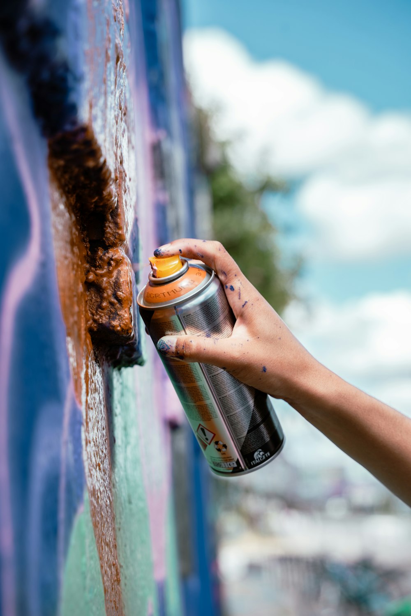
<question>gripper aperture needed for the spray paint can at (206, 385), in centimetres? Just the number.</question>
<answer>6.3</answer>
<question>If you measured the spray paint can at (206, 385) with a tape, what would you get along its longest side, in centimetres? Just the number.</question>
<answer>18.5</answer>
